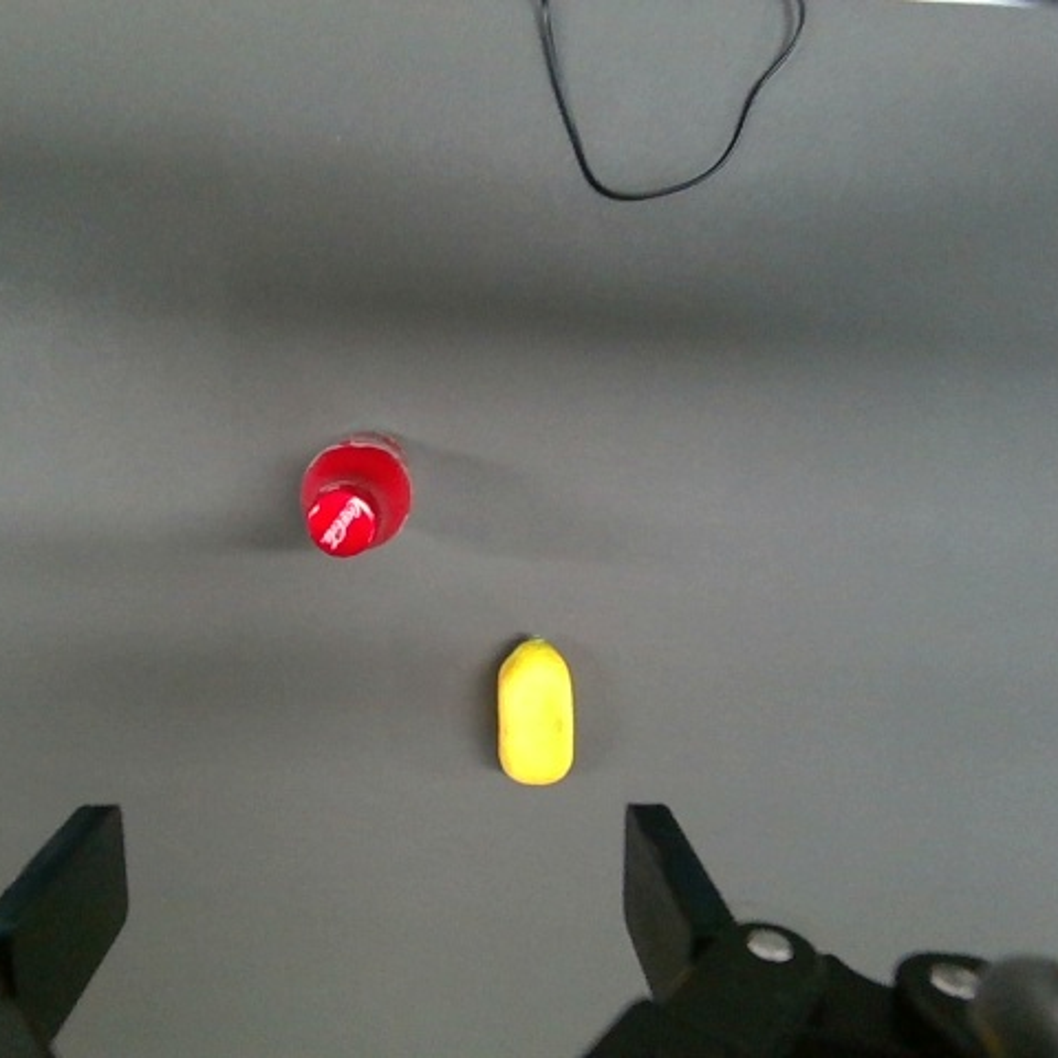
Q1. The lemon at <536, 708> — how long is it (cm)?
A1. 8.6

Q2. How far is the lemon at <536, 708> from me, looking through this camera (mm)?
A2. 481

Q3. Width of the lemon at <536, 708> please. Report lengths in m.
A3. 0.044

